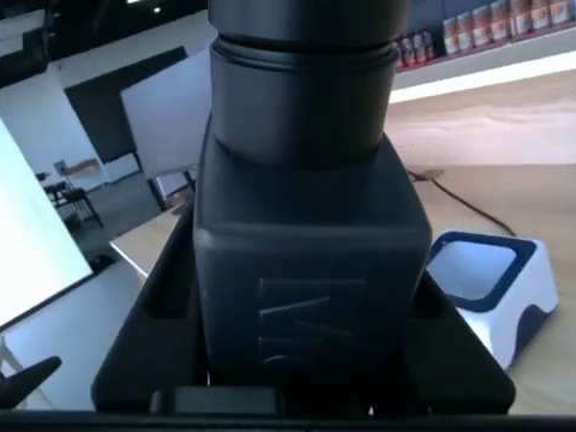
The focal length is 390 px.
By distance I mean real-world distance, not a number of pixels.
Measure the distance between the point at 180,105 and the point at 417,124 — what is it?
0.60 meters

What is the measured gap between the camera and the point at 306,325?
6.8 centimetres

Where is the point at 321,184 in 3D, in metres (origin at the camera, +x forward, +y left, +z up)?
(0.067, -0.005, 0.005)

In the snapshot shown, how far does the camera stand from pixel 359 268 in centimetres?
6.2

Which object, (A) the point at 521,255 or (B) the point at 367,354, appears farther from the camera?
(A) the point at 521,255

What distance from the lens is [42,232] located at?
3.02 meters

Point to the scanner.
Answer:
(493, 288)

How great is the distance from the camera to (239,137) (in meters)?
0.07

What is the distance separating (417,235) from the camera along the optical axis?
0.202ft

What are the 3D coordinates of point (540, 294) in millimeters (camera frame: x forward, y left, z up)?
(334, -203, -64)

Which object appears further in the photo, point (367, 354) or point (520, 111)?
point (520, 111)

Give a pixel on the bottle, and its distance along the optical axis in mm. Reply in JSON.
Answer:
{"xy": [307, 228], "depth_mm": 60}

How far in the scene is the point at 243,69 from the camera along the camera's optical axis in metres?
0.06

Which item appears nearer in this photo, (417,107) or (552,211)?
(552,211)

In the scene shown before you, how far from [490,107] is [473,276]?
334mm

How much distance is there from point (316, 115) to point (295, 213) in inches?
0.64

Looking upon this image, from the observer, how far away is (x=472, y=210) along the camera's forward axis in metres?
0.52

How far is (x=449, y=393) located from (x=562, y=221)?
0.46m

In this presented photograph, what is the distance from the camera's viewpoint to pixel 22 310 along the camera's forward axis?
2.96m
